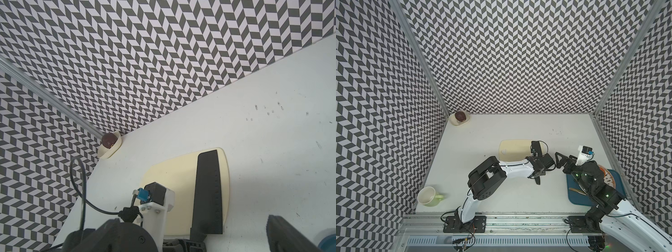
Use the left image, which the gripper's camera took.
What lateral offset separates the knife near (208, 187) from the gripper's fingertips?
6.8 cm right.
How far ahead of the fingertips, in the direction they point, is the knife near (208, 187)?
18.6 cm.
